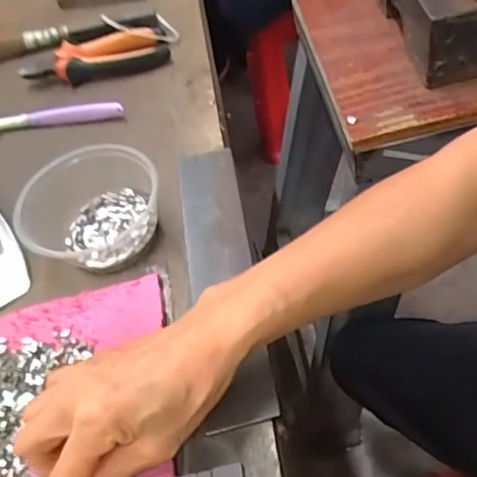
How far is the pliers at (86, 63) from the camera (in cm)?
58.1
